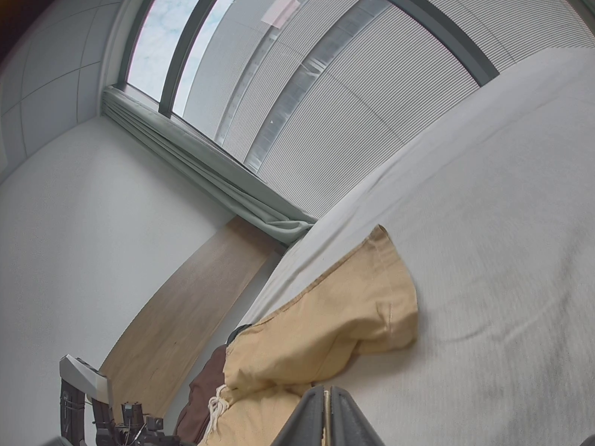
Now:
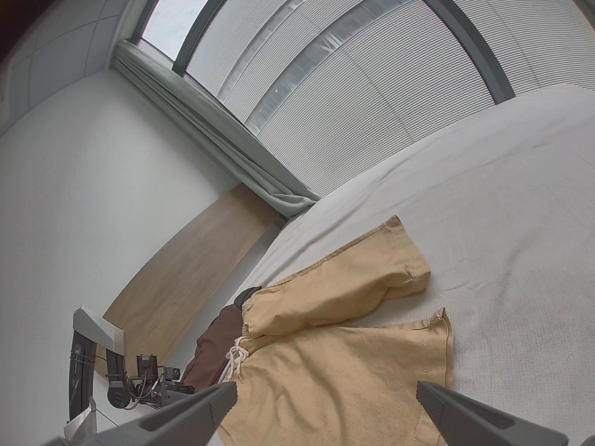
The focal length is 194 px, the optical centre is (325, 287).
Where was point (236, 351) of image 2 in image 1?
[215, 403]
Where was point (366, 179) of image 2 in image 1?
[358, 192]
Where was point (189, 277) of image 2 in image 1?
[189, 315]
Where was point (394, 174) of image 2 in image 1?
[384, 180]
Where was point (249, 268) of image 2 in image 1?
[250, 302]
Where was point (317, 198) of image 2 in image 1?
[314, 220]
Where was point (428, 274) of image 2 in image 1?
[414, 316]
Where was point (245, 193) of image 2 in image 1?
[241, 224]
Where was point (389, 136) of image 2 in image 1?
[377, 144]
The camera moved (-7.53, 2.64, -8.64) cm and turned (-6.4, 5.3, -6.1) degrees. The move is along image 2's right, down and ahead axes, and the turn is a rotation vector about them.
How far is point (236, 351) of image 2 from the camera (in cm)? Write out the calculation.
In image 1: (215, 403)
Lens distortion: too large to triangulate
Estimated depth ≈ 42.9 cm
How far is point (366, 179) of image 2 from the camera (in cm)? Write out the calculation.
In image 1: (358, 192)
Lens distortion: too large to triangulate
Estimated depth ≈ 83.2 cm
